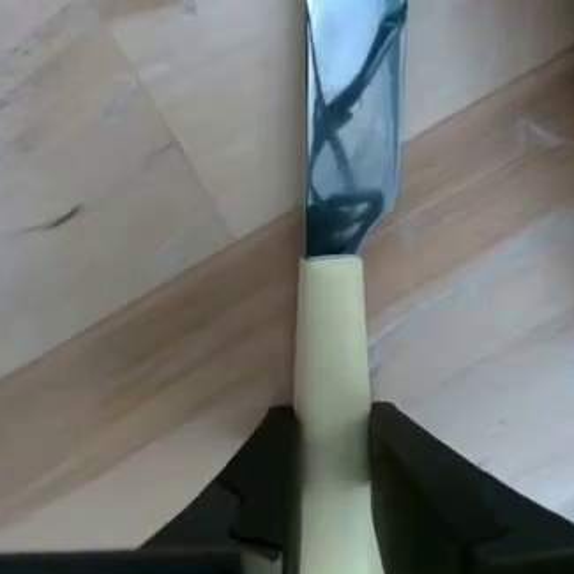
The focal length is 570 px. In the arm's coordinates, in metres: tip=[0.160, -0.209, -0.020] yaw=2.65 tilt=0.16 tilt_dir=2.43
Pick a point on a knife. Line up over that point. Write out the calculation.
Knife: pixel (357, 27)
Spot straight below the gripper: (326, 424)
Gap right in the image ≈ 0.001 m
Gap up in the image ≈ 0.068 m
Image right, in the arm's axes = (cos(yaw), sin(yaw)) = (cos(2.65), sin(2.65)) = (-0.882, 0.472)
Image up, in the arm's axes = (-sin(yaw), cos(yaw)) = (-0.472, -0.882)
Move = gap right · image right + gap up · image up = 0.001 · (-0.882, 0.472) + 0.068 · (-0.472, -0.882) = (-0.033, -0.060) m
New position = tip + move = (0.160, -0.209) + (-0.033, -0.060) = (0.127, -0.269) m
Length of the move = √((-0.033)² + (-0.060)²) = 0.068 m
Lined up before the move (within 0.02 m)? 0.068 ≥ 0.02, so no
